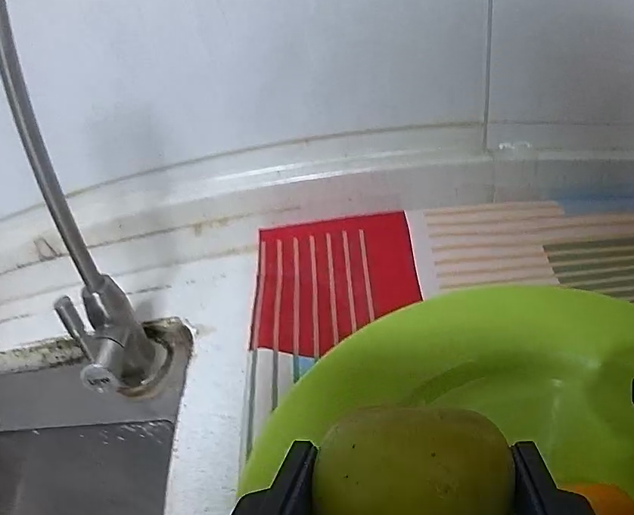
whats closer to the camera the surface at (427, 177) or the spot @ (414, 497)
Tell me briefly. The closer one is the spot @ (414, 497).
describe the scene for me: A gripper is holding a greenish, rounded fruit-like object over a bright green plastic dish on a kitchen counter. The dish sits on a colorful striped cloth, with a metal tap and sink off to the left. Behind it all is a pale tiled wall, and the counter edges look stained.
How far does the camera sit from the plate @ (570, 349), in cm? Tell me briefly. About 17.5 cm from the camera.
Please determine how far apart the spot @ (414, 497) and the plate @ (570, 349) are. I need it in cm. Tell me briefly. About 13.0 cm.
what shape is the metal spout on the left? It's a long, thin tube that rises from the tap base at a slant.
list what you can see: A metal tap, part of a sink, a striped multicolor cloth, a bright green dish, a greenish fruit-like object in the gripper, a bit of something orange, and a pale tiled wall.
